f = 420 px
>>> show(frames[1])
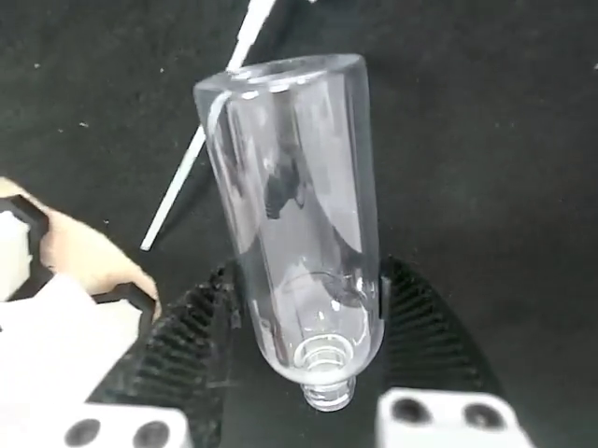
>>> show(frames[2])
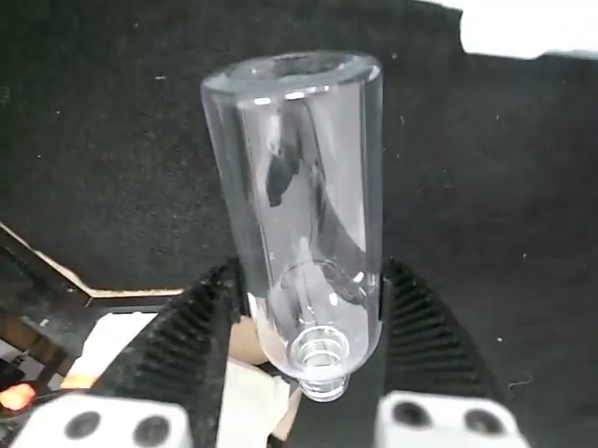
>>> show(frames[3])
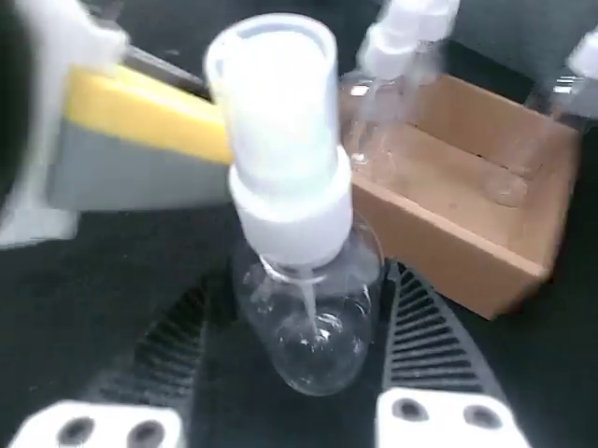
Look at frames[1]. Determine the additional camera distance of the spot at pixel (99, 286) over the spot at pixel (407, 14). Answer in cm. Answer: 6.2 cm more distance.
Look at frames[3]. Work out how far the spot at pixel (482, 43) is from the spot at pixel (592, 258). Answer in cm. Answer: 24.2 cm or so.
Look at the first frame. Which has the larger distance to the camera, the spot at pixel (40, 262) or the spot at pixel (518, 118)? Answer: The more distant is the spot at pixel (40, 262).
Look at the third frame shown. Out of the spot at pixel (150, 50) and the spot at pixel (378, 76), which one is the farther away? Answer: The more distant is the spot at pixel (150, 50).
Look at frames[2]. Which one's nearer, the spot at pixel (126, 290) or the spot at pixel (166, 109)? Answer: It's the spot at pixel (166, 109).
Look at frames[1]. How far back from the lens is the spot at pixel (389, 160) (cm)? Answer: Roughly 13.7 cm.
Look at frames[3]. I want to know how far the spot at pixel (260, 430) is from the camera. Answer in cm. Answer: The camera is 19.8 cm from the spot at pixel (260, 430).
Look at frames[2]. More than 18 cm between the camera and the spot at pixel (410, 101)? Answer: No.
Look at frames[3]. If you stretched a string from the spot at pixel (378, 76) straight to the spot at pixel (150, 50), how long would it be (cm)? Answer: Just about 25.0 cm.
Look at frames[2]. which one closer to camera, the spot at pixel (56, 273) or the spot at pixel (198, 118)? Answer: Should be the spot at pixel (198, 118).
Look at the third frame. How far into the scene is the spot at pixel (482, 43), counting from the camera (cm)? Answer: The depth is 42.1 cm.
